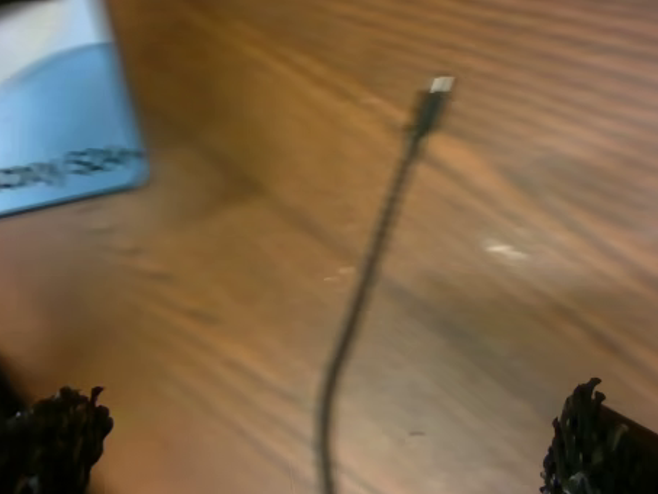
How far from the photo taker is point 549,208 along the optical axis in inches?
7.91

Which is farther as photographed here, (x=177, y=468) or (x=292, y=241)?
(x=177, y=468)

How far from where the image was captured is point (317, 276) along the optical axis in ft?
0.858

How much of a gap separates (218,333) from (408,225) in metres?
0.144

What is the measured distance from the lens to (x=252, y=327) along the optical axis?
286mm

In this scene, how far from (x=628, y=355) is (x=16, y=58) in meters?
0.258

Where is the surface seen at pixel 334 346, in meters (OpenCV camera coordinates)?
(0.003, 0.054, 0.257)

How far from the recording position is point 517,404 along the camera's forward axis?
8.31 inches

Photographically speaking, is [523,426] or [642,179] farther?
[523,426]

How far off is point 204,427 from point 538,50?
28.9 cm

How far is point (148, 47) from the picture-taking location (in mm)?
321

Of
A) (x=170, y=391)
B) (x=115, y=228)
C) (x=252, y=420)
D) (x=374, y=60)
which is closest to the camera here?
(x=374, y=60)

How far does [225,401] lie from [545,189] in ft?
0.734

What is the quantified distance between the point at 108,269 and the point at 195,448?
146 millimetres

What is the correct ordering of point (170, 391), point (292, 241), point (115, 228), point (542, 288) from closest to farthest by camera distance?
point (542, 288) < point (292, 241) < point (170, 391) < point (115, 228)

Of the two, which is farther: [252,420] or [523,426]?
[252,420]

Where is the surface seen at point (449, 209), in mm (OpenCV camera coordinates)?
(57, -18, 222)

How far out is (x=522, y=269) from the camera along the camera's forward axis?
0.208 meters

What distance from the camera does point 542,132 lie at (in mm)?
201

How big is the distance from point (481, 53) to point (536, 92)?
3.1 cm

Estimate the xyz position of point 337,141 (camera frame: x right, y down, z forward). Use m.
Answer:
(0.005, -0.056, 0.251)

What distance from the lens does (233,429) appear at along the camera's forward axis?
298mm

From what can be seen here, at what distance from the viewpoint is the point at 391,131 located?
0.236m
